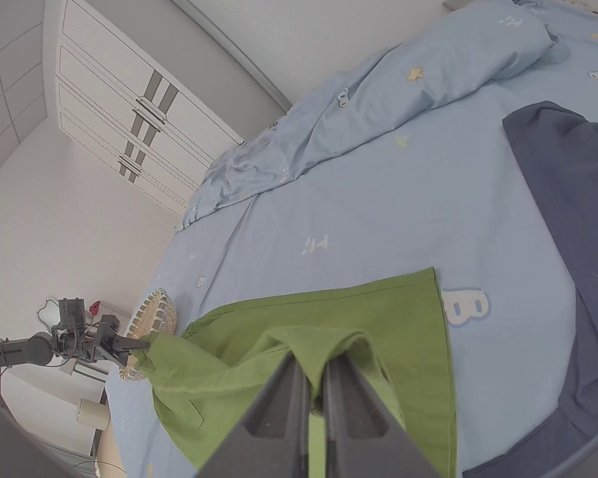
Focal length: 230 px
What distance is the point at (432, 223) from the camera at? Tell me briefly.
24.0 cm from the camera.
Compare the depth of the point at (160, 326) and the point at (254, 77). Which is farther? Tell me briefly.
Looks like the point at (254, 77).
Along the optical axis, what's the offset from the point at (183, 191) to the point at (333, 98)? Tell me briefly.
Approximately -138.6 cm.
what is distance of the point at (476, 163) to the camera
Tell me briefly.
I'd say 23.1 cm.
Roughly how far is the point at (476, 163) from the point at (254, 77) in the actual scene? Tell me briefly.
About 158.8 cm apart.
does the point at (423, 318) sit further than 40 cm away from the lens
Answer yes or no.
No
